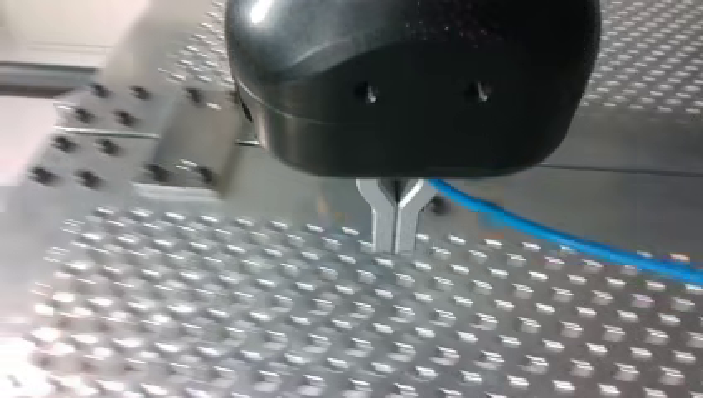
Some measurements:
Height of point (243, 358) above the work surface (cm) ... 0.0
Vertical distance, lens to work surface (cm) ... 21.6
